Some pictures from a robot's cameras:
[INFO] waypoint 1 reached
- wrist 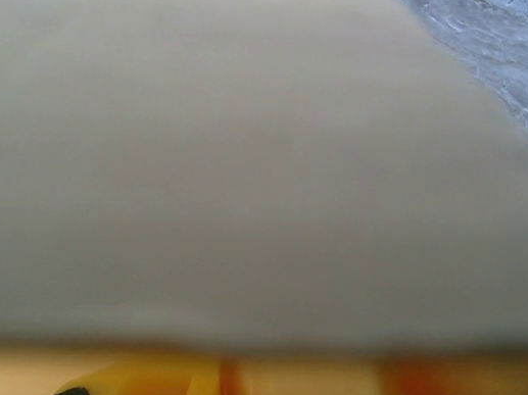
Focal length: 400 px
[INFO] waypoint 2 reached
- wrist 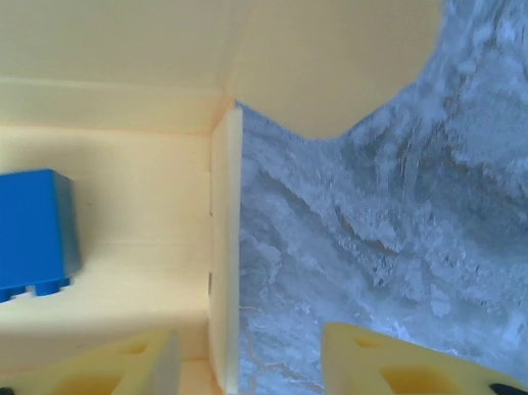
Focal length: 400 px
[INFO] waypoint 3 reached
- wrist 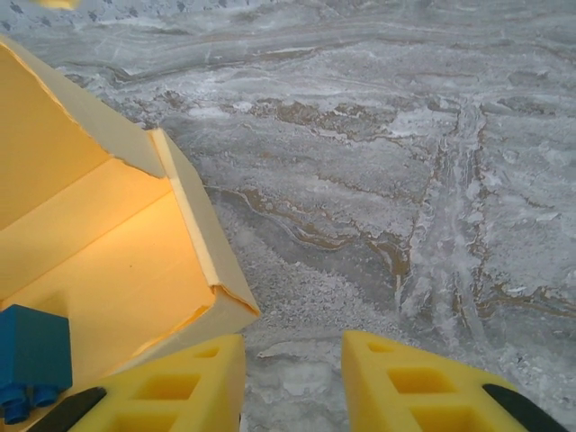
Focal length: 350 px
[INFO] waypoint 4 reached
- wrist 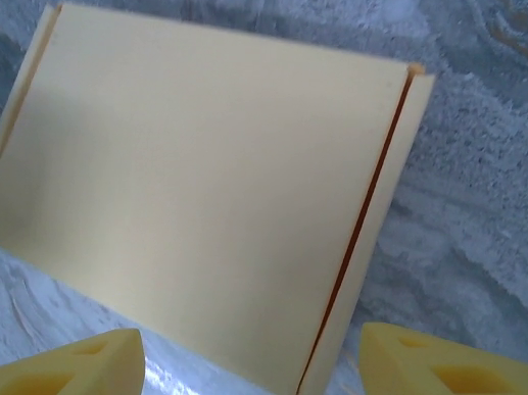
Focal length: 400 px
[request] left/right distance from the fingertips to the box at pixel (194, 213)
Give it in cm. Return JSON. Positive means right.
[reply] {"right_cm": -1.7}
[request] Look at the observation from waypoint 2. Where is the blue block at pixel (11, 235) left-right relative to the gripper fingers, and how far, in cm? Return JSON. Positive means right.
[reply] {"right_cm": -7.9}
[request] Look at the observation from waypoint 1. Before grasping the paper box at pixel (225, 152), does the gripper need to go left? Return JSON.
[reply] {"value": true}
